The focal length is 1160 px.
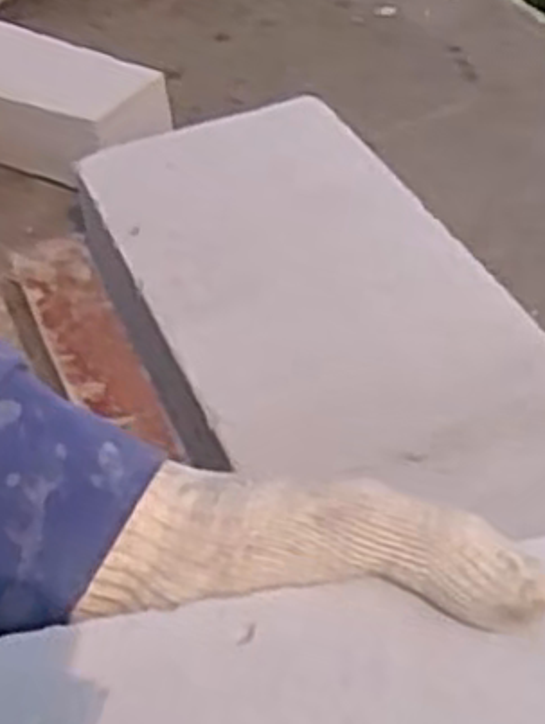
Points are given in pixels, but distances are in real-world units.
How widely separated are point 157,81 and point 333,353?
35.8 centimetres

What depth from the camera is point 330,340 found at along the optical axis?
0.678 metres

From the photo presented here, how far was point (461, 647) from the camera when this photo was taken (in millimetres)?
352

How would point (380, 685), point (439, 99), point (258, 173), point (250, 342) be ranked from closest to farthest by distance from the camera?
point (380, 685) → point (250, 342) → point (258, 173) → point (439, 99)

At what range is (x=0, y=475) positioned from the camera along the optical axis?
1.225ft

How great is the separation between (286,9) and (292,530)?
879 millimetres

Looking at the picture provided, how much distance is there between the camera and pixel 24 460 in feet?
1.224

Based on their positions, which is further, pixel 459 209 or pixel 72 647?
pixel 459 209

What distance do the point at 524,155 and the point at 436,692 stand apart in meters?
0.703

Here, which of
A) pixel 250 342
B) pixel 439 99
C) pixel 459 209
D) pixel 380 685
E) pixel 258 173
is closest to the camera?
pixel 380 685

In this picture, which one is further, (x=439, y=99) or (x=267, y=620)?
(x=439, y=99)

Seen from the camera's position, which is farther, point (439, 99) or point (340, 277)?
point (439, 99)

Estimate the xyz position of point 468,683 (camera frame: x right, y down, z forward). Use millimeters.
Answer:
(56, 91, 343)

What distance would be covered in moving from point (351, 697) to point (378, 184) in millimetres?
494

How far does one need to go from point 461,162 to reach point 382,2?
10.63 inches

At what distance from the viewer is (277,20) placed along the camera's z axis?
3.709ft

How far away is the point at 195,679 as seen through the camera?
34.7cm

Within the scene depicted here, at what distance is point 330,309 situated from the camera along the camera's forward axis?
697 millimetres

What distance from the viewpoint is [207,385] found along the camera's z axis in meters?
0.674

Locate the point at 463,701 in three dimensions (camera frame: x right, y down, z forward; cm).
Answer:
(5.4, 9.5, 33.9)

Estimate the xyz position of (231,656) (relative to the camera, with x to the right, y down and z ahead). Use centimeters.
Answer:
(-1.2, 8.6, 35.1)

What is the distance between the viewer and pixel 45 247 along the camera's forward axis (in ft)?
2.898

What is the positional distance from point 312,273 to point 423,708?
16.31 inches
